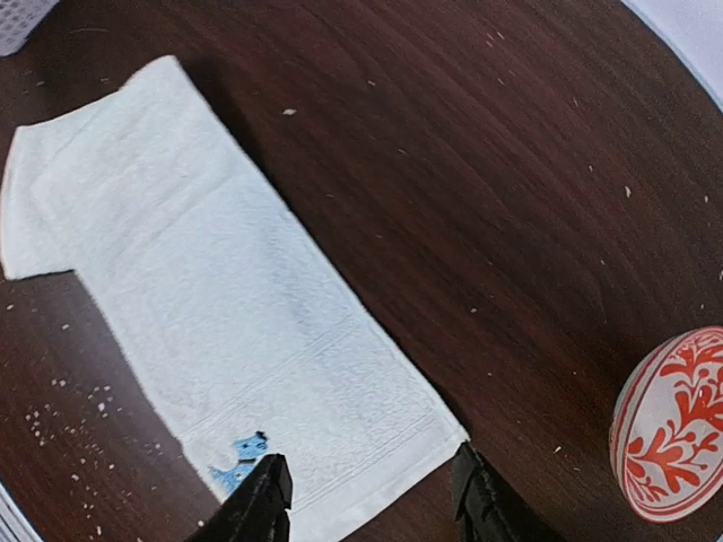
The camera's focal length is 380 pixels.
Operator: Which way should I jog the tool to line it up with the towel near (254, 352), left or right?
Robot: left
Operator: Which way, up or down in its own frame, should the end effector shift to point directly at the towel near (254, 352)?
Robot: down
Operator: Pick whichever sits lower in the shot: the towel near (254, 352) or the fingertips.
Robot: the fingertips
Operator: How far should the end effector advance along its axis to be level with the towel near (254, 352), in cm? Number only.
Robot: 10.6
